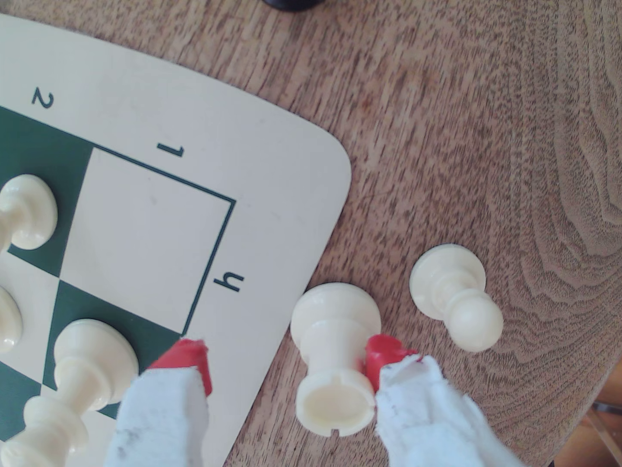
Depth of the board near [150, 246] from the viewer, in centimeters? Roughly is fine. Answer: 12
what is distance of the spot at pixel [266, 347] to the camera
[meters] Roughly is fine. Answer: 0.13
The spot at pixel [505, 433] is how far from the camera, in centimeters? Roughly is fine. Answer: 14
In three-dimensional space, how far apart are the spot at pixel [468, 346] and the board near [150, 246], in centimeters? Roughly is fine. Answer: 8
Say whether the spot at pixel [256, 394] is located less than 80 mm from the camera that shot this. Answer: Nope
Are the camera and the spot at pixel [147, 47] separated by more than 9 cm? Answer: Yep
